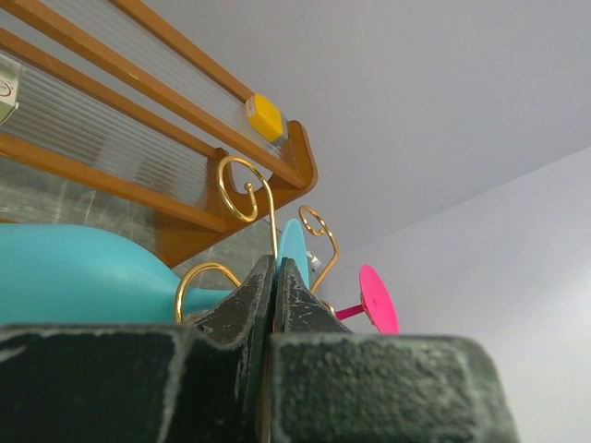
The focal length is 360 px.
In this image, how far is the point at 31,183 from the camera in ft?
1.533

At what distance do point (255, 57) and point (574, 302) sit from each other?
72.8cm

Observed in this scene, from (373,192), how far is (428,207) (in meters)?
0.160

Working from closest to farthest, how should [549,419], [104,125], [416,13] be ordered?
[104,125] < [416,13] < [549,419]

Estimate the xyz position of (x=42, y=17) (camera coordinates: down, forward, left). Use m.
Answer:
(-0.124, 0.215, 0.151)

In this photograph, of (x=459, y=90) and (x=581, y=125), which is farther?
(x=581, y=125)

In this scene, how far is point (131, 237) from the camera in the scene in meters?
0.561

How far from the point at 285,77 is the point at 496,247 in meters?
0.582

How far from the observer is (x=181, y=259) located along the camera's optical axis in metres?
0.549

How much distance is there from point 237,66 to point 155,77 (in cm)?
33.7

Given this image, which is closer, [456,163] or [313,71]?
[313,71]

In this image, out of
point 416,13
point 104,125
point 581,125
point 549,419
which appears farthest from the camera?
point 581,125

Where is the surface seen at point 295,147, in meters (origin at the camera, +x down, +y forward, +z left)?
(-0.099, 0.469, -0.002)

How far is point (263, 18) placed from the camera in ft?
1.799

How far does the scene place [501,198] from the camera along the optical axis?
2.755 ft

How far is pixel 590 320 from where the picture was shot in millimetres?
644

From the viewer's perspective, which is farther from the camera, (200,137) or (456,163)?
(456,163)

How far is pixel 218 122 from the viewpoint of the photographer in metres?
0.333

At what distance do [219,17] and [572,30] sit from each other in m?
0.566

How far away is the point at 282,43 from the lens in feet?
1.903

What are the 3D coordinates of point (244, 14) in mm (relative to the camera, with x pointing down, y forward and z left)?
(-317, 541, 76)

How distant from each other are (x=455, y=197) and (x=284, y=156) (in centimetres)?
59.6

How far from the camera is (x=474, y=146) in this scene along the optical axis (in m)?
0.757
